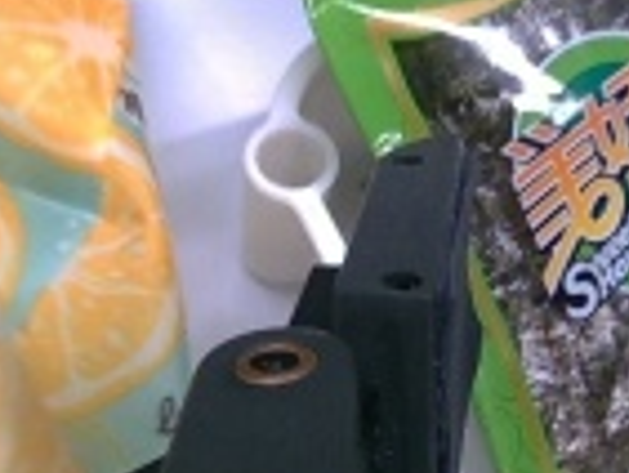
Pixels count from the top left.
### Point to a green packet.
(586, 194)

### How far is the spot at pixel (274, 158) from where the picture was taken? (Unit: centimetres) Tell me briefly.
It's 17.6 cm away.

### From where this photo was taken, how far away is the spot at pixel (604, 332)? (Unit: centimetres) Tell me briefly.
It's about 17.1 cm away.

